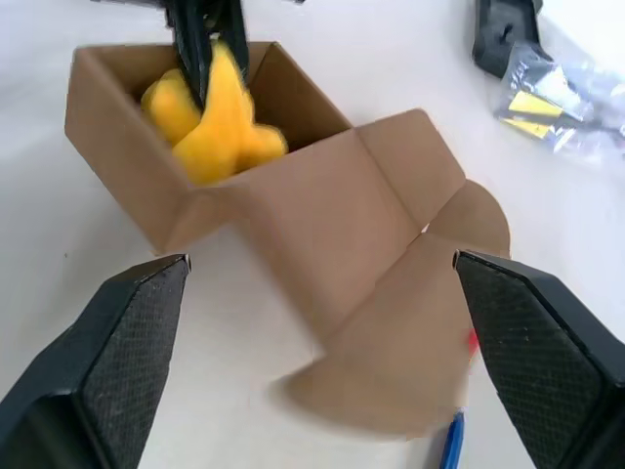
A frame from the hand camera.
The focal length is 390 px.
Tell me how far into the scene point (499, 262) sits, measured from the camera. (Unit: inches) ~3.4 in.
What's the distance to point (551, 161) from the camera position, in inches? ~16.3 in.
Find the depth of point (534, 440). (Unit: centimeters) ~6.8 cm.
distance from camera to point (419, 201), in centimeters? ~27.7 cm.
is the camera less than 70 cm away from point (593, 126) Yep.
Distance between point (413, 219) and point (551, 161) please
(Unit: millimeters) ~251 mm.
